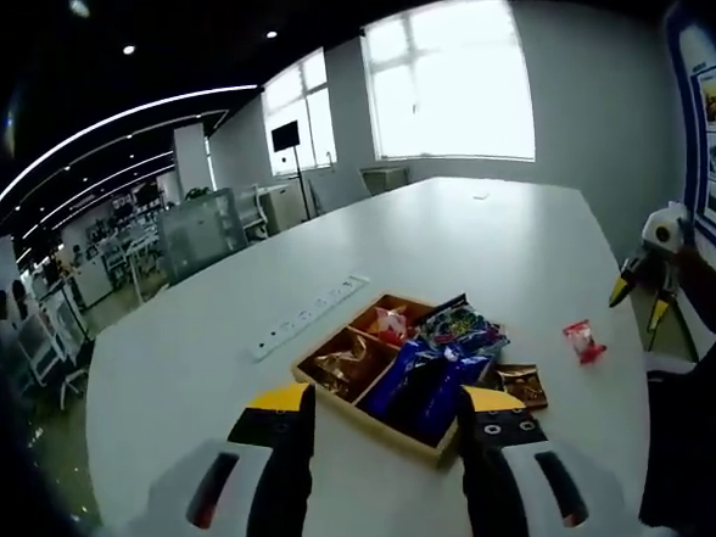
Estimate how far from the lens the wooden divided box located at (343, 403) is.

approximately 0.237 m

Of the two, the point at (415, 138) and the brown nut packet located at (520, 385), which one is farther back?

the point at (415, 138)

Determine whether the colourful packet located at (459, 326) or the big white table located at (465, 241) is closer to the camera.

the colourful packet

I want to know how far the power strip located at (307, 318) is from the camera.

approximately 0.463 m

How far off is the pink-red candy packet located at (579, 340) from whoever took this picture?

approximately 0.251 m

